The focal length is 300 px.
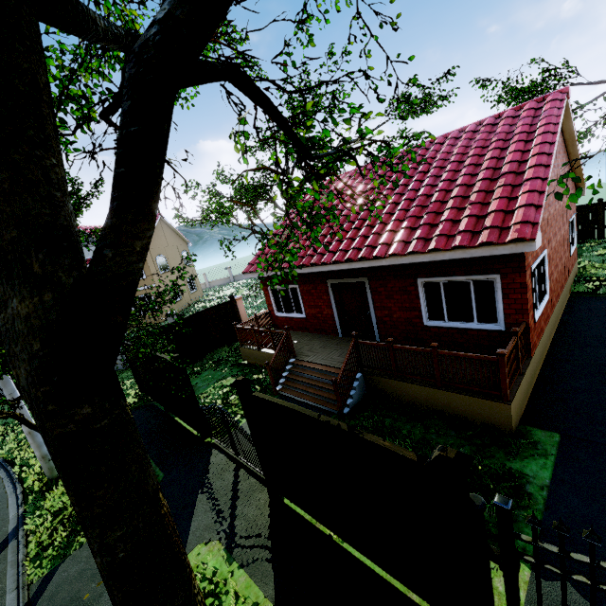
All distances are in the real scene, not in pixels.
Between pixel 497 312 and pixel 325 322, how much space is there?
19.3 feet

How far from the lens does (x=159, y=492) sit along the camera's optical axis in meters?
2.10

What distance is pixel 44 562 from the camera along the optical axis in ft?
20.3

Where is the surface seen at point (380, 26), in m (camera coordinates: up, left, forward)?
(5.19, -1.45, 5.68)

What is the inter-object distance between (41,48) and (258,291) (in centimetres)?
2827

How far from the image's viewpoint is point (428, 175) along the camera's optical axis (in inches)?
379

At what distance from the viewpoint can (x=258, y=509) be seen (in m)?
6.02

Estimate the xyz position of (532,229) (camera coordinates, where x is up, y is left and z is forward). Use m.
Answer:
(1.47, -4.60, 6.07)

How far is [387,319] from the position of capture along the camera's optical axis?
9.71 meters

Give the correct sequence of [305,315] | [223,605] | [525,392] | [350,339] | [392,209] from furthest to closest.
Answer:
[305,315] → [350,339] → [392,209] → [525,392] → [223,605]

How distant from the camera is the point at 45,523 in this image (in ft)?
23.3

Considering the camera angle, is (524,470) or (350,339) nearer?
(524,470)

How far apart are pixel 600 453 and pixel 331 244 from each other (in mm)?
8167

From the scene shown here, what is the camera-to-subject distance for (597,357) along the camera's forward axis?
7.83 m

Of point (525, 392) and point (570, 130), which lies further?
point (570, 130)

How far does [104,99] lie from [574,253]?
16.6 meters

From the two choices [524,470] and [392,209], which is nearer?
[524,470]

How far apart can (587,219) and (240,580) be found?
24643 millimetres

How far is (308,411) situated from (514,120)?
1060cm

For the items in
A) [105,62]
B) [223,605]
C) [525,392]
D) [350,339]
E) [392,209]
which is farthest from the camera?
[350,339]

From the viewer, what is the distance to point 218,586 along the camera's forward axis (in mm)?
4855

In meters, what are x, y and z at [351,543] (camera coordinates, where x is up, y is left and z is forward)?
(-3.80, -0.77, 4.80)

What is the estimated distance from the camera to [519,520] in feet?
15.2
